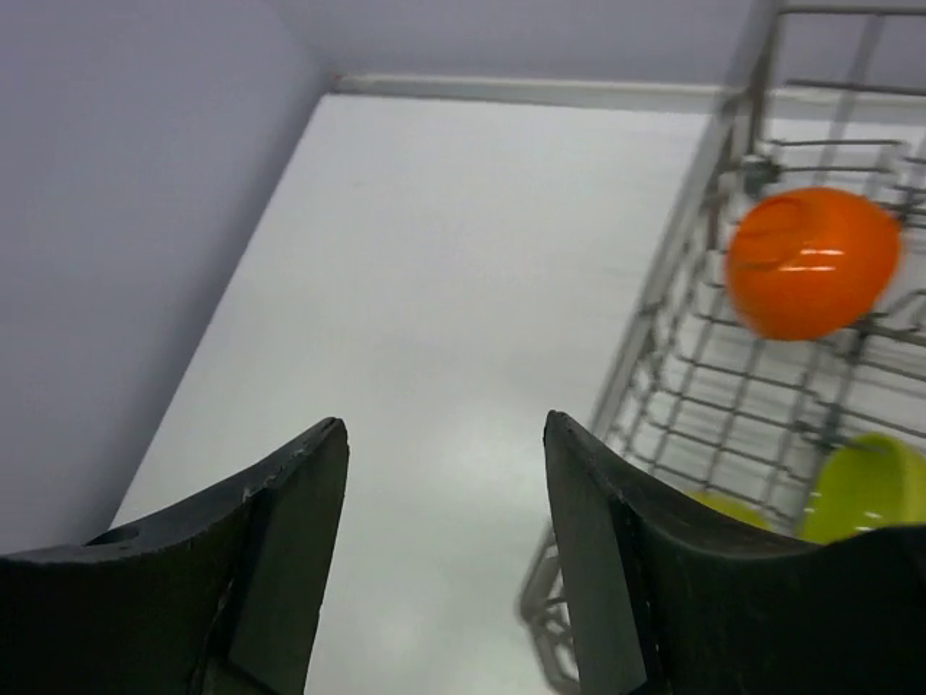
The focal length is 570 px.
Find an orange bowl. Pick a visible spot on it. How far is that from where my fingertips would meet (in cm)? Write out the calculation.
Where the fingertips would meet: pixel (445, 425), depth ≈ 14.9 cm
Orange bowl: pixel (808, 261), depth ≈ 35.9 cm
Forward = object depth − fingertip depth = 35.9 − 14.9 = 21.0 cm
Right of the fingertips ≈ 22.2 cm
Down from the fingertips ≈ -7.6 cm
Distance = √(forward² + right² + down²) = √(21.0² + 22.2² + (-7.6)²) = 31.5 cm
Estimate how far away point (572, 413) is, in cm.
50.6
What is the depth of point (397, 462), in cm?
55.6
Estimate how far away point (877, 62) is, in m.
0.467
